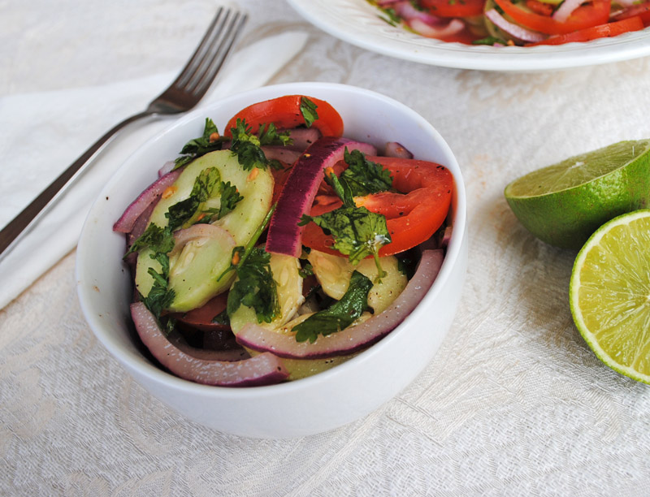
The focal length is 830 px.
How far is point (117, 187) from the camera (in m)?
0.277
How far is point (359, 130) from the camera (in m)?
0.298
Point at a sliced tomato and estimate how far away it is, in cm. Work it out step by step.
Location: (396, 207)
Endpoints: (302, 239), (452, 184)
Span in the image = √((452 - 302)² + (239 - 184)²) = 160 px
Real span ≈ 4.9 cm
Depth = focal length × real span / span in the image = 830 × 4.9 / 160 = 25.4 cm
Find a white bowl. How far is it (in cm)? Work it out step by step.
Location: (320, 388)
Endpoints: (86, 317), (466, 252)
Span in the image = √((466 - 86)² + (317 - 252)²) = 386 px
Real span ≈ 11.2 cm
Depth = focal length × real span / span in the image = 830 × 11.2 / 386 = 24.1 cm
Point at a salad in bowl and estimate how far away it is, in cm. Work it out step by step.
Location: (279, 256)
Endpoints: (93, 327), (461, 187)
Span in the image = √((461 - 93)² + (327 - 187)²) = 394 px
Real span ≈ 11.9 cm
Depth = focal length × real span / span in the image = 830 × 11.9 / 394 = 25.1 cm
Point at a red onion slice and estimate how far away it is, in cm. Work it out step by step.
Location: (352, 333)
Endpoints: (248, 347), (441, 265)
Span in the image = √((441 - 248)² + (347 - 265)²) = 210 px
Real span ≈ 5.9 cm
Depth = focal length × real span / span in the image = 830 × 5.9 / 210 = 23.3 cm
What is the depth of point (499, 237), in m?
0.307
